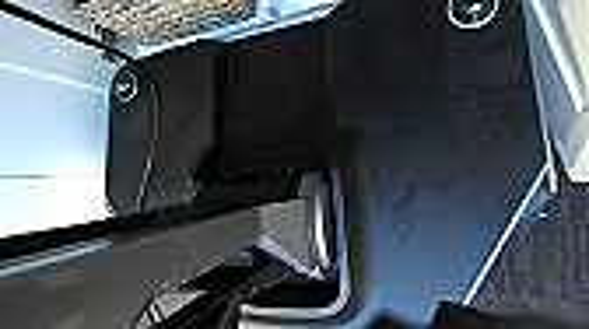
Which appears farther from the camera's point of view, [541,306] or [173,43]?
[173,43]

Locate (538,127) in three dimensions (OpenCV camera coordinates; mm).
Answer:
(278, -44, 335)

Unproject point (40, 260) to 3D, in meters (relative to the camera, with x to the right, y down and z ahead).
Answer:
(-0.084, 0.032, 0.104)

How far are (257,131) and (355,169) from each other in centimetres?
17.5

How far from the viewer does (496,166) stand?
345 millimetres

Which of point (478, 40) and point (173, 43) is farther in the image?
point (173, 43)

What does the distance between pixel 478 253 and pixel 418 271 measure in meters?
0.067

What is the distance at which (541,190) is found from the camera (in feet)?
1.096

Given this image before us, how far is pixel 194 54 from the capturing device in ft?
1.700

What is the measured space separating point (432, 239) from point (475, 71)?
207 mm

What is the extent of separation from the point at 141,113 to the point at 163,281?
1.527 ft

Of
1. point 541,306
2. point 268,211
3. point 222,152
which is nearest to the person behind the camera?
point 268,211

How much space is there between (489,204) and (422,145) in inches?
3.85

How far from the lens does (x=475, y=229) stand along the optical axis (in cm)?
34.4

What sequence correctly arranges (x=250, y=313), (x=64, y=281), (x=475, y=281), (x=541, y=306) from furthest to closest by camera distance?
(x=541, y=306) → (x=250, y=313) → (x=475, y=281) → (x=64, y=281)

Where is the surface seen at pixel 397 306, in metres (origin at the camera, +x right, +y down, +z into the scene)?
(0.132, 0.165, 0.361)

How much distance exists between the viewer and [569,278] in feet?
1.862

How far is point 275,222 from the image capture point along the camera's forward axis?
0.263m

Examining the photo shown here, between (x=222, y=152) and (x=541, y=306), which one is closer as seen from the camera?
(x=222, y=152)

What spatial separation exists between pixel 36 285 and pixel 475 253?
384 millimetres

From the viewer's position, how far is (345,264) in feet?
1.188

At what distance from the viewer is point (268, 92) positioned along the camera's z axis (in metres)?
0.498

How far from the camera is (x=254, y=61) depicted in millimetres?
523
